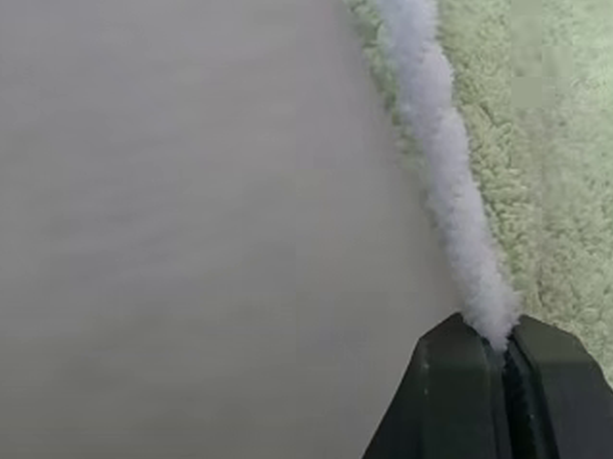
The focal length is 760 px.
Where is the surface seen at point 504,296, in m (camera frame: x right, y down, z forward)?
(0.024, 0.008, 0.088)

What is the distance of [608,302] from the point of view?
10.4cm

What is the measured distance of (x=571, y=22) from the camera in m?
0.129

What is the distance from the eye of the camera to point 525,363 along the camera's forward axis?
0.251 ft

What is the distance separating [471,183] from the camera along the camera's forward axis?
0.295ft

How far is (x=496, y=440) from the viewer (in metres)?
0.067

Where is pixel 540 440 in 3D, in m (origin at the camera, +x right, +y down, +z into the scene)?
(0.021, 0.019, 0.067)

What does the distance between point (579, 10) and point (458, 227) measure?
0.206 ft

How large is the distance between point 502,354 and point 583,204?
40 mm

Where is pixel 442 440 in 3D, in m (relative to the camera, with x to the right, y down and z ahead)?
(0.012, 0.019, 0.067)

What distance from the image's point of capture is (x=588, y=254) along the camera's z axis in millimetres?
107

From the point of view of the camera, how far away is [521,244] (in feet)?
0.326

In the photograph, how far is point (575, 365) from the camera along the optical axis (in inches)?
2.94

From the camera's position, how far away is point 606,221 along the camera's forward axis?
0.363 feet
